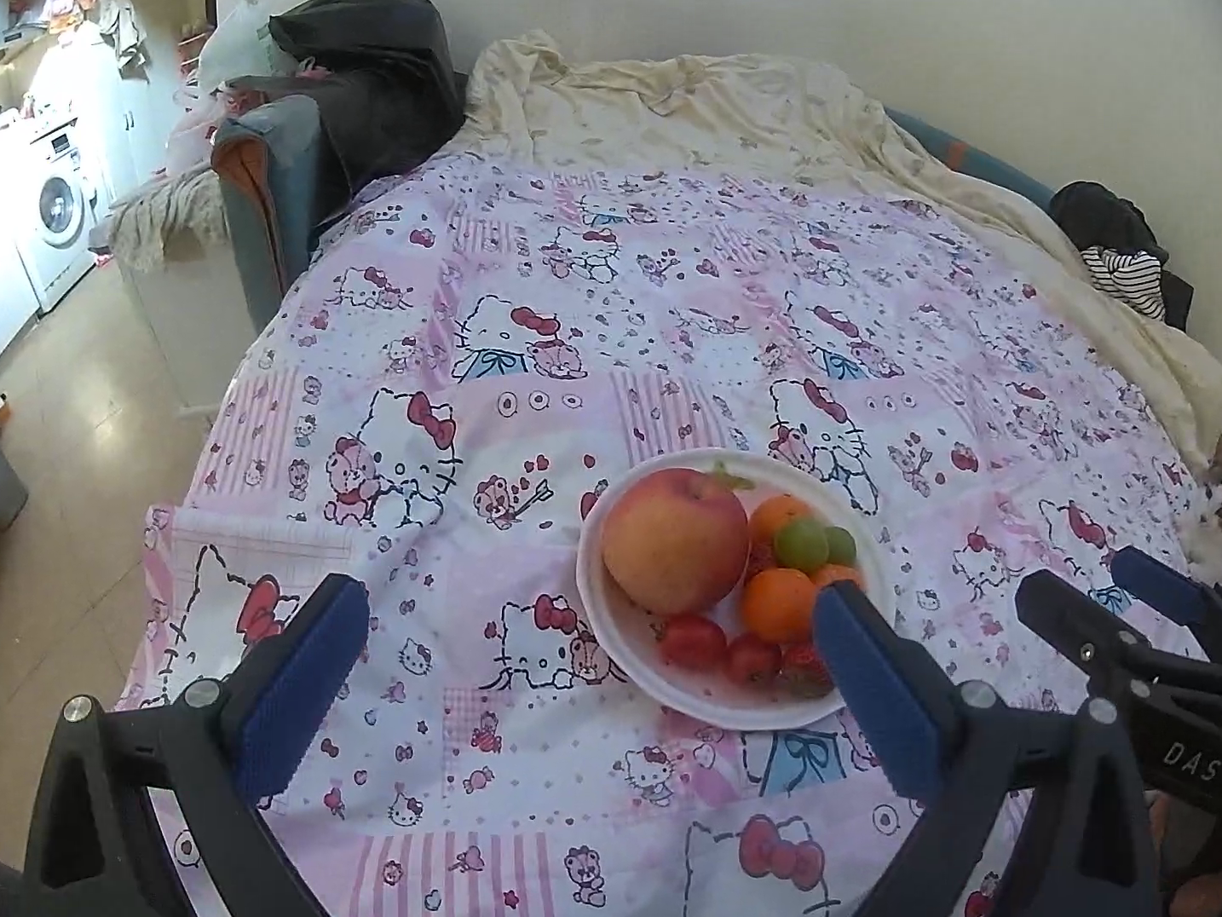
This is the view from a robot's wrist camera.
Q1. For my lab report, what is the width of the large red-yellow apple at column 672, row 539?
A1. I'd estimate 79 mm.

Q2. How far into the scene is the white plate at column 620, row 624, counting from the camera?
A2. The camera is 266 mm from the white plate at column 620, row 624.

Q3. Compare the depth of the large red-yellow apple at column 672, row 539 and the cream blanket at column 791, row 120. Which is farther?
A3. The cream blanket sits farther back.

